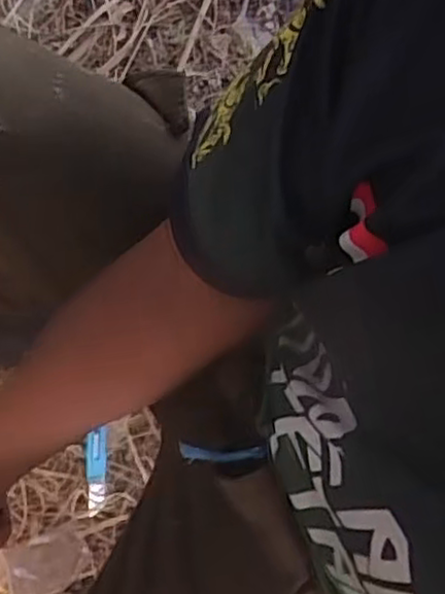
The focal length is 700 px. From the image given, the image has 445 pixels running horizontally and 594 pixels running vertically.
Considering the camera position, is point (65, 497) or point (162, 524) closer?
point (162, 524)

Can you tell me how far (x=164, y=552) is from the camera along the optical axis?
0.439m

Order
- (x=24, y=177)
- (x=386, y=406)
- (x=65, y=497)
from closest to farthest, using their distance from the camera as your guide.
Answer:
(x=386, y=406) → (x=24, y=177) → (x=65, y=497)

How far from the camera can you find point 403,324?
0.832 feet

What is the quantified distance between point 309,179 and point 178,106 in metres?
0.213

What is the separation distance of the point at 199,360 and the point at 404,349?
196mm

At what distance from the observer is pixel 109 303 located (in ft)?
1.381

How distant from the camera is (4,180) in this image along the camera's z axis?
432 millimetres

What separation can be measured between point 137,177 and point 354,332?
0.223 meters

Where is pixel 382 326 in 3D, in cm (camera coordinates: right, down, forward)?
(5.7, 1.0, 26.3)

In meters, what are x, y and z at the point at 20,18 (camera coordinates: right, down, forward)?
(-0.264, -0.364, 0.862)

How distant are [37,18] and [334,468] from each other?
75.2 centimetres

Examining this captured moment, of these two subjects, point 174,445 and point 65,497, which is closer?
point 174,445

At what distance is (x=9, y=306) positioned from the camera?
689mm

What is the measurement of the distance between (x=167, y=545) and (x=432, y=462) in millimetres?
227

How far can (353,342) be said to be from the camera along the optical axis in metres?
0.286

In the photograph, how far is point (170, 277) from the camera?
15.89 inches

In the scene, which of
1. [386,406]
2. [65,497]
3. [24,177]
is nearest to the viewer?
[386,406]

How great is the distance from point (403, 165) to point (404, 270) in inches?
1.39

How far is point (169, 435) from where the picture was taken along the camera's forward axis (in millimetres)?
465

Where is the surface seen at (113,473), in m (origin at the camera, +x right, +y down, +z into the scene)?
(-0.123, 0.193, 0.809)

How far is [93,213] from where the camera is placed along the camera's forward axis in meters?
0.463
